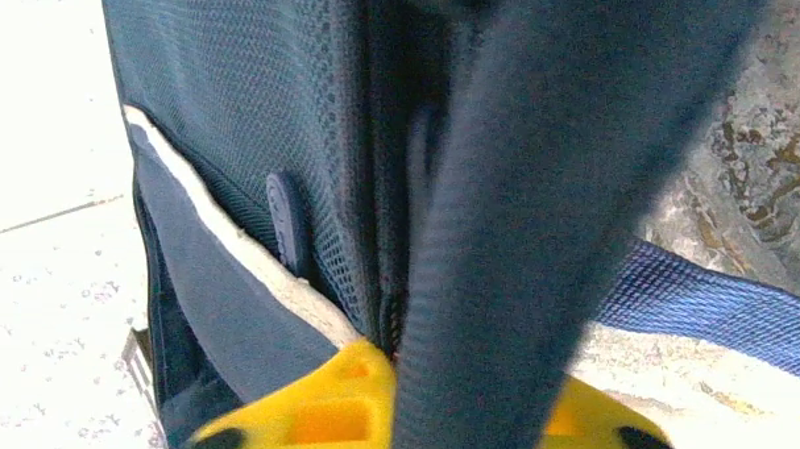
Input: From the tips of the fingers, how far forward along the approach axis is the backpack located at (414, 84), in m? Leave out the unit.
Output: 0.012
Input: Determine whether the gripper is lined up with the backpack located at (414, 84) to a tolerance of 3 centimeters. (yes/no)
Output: No
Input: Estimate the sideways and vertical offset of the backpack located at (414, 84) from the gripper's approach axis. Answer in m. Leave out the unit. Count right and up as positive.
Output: [-0.003, 0.050]
